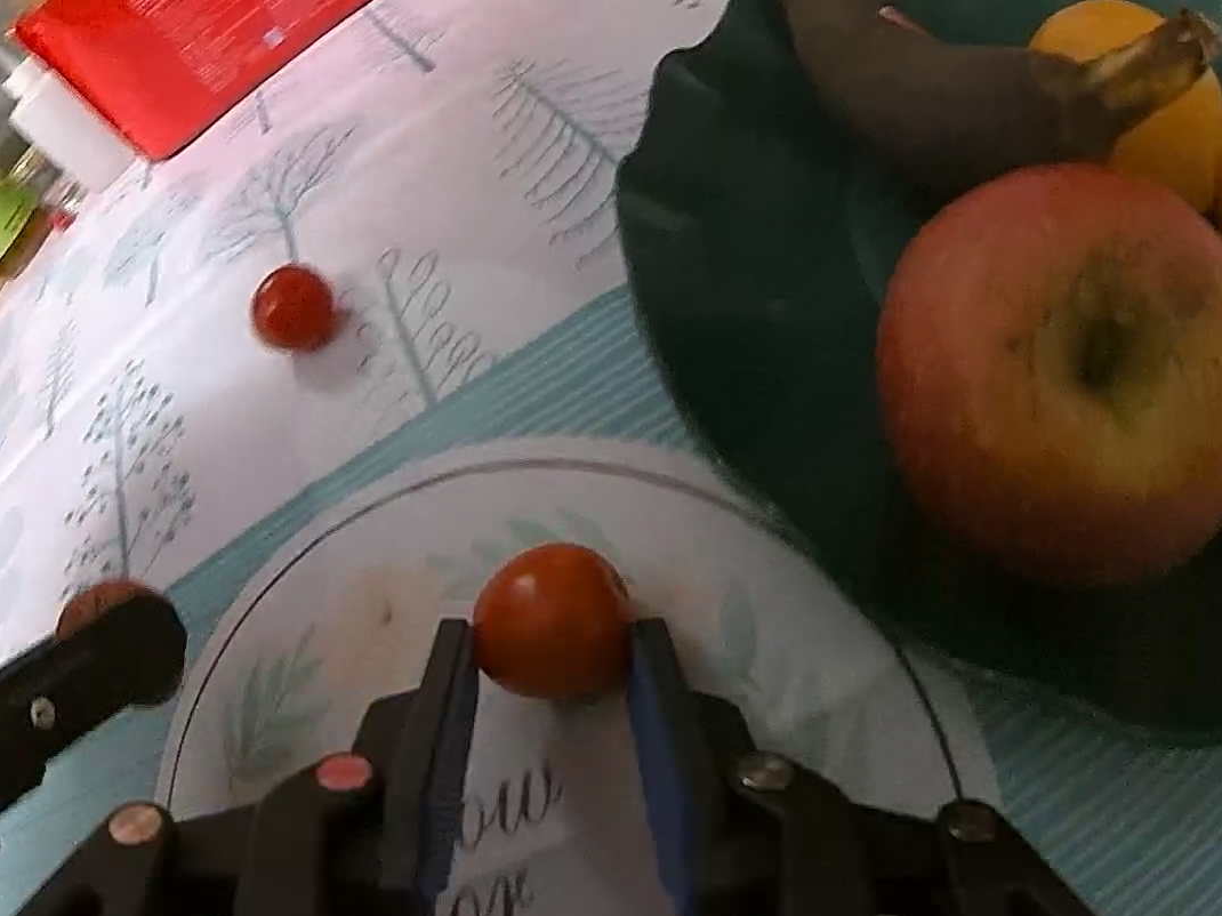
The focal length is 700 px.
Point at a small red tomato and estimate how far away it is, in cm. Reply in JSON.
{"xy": [549, 621], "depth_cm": 11.3}
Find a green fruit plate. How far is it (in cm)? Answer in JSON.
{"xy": [765, 240], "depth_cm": 14.7}
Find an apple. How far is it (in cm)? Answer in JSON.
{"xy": [1076, 359], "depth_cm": 6.6}
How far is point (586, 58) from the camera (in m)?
0.234
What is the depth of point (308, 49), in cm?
37.0
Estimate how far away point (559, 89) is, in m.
0.230
